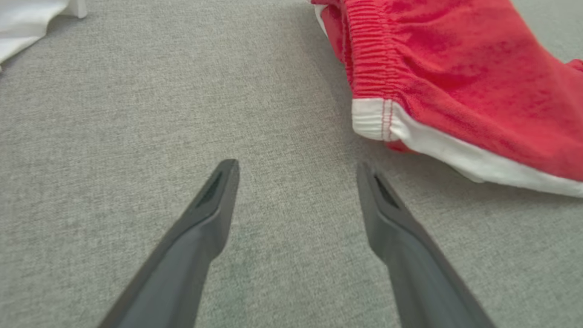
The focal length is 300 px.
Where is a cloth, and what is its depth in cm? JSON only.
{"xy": [470, 98], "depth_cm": 12.5}
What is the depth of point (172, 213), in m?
0.132
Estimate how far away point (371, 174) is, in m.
0.098
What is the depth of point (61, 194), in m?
0.131
